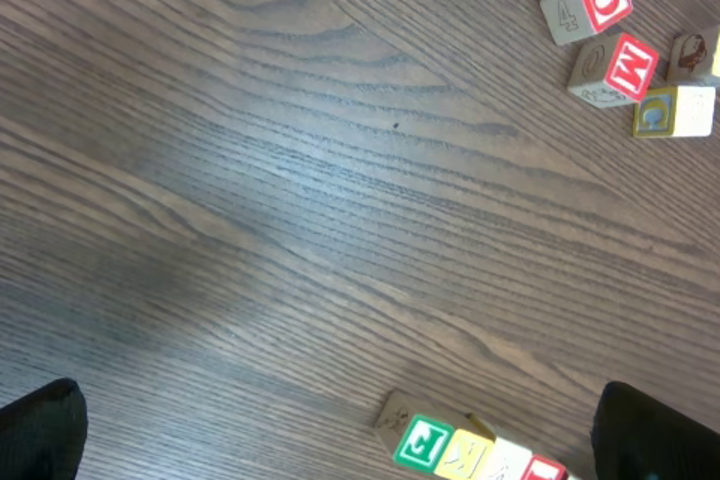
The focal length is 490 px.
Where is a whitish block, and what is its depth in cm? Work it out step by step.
Pixel: (713, 53)
Opposite edges: (709, 86), (714, 27)
Span in pixels = sqrt((714 - 709)**2 + (86 - 27)**2) = 59 px
Actual span ~ 3.5 cm
Depth = focal length * actual span / span in pixels = 490 * 3.5 / 59 = 29.1 cm
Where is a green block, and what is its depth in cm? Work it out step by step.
Pixel: (426, 438)
Opposite edges: (412, 467), (435, 420)
Span in pixels = sqrt((435 - 412)**2 + (467 - 420)**2) = 52 px
Actual span ~ 2.9 cm
Depth = focal length * actual span / span in pixels = 490 * 2.9 / 52 = 27.3 cm
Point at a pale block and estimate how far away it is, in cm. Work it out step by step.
Pixel: (677, 108)
Opposite edges: (674, 86), (674, 137)
Span in pixels = 137 - 86 = 51 px
Actual span ~ 3.1 cm
Depth = focal length * actual span / span in pixels = 490 * 3.1 / 51 = 29.8 cm
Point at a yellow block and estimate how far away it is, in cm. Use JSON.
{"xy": [470, 447], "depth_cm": 28.1}
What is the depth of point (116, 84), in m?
0.228
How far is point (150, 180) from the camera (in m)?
0.239
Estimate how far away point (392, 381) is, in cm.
29.5
